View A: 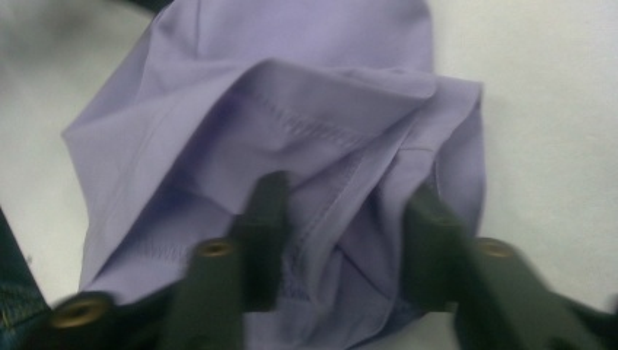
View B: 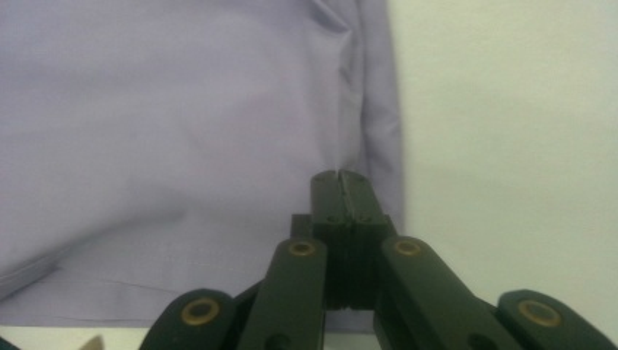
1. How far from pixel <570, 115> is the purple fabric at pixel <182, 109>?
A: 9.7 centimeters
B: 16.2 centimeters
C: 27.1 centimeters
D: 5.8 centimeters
B
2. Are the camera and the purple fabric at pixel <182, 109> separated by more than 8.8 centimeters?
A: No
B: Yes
B
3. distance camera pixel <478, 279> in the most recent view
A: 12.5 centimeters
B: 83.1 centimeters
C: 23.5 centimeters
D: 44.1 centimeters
A
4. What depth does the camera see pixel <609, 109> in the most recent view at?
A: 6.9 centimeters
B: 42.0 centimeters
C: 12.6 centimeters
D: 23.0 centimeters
C
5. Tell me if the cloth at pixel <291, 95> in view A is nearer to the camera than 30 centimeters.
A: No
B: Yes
B
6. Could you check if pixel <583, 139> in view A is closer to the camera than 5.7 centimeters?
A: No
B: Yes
A
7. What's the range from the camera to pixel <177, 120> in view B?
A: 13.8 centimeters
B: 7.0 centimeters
A
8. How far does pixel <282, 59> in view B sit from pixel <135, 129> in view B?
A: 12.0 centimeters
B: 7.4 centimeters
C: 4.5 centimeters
B
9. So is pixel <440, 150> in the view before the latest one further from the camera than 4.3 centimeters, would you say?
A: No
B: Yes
B
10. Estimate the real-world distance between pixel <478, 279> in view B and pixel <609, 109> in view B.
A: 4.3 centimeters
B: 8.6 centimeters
B
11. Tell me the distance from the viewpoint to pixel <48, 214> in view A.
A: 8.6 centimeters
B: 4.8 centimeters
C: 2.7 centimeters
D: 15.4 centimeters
D
